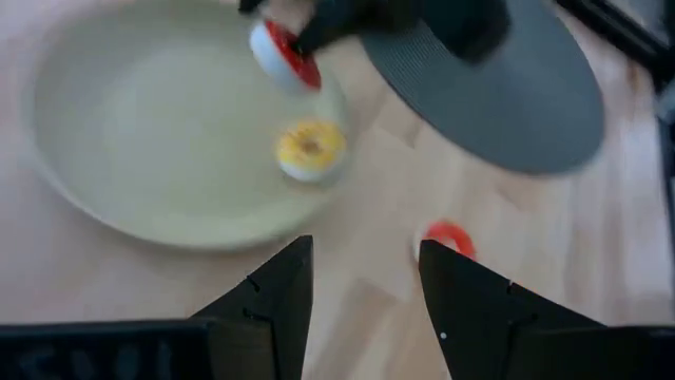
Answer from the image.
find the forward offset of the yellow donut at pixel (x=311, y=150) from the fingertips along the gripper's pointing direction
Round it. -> around 14 cm
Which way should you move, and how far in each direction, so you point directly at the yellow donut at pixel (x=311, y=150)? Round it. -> left: 3 cm / up: 0 cm
